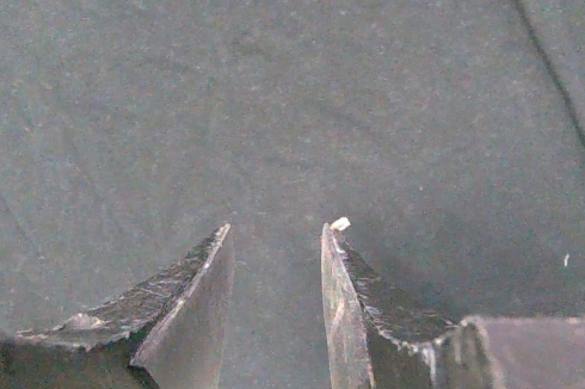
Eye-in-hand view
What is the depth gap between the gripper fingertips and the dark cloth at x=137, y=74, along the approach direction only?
Approx. 3.3 inches.

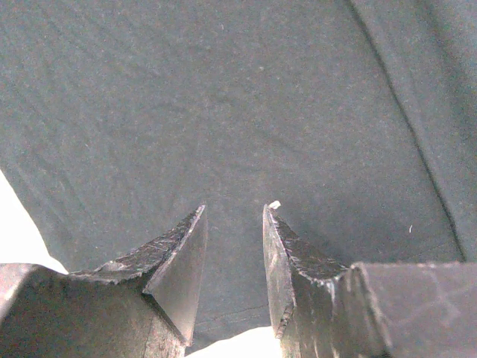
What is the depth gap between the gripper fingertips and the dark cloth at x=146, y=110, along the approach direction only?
Approx. 3.5 inches.

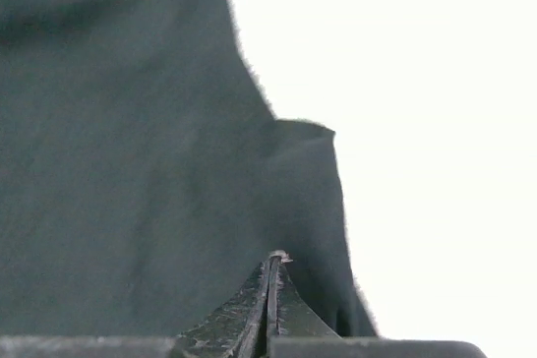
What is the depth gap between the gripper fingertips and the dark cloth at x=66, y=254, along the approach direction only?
Approx. 0.3 inches.

